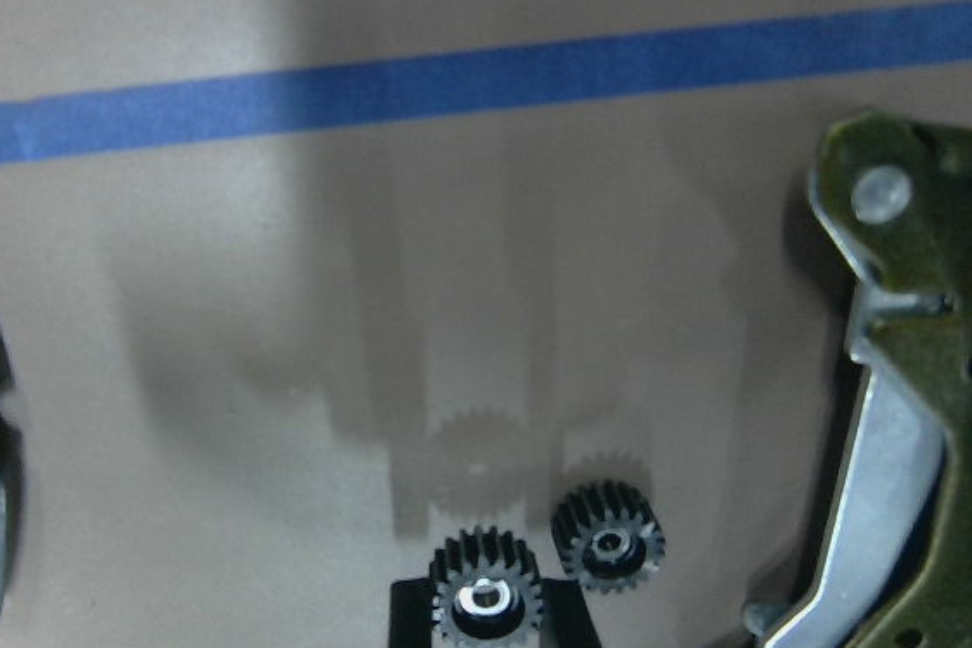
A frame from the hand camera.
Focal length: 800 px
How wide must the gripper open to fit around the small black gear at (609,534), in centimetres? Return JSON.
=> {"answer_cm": 2.0}
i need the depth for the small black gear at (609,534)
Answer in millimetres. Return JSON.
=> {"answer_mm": 166}
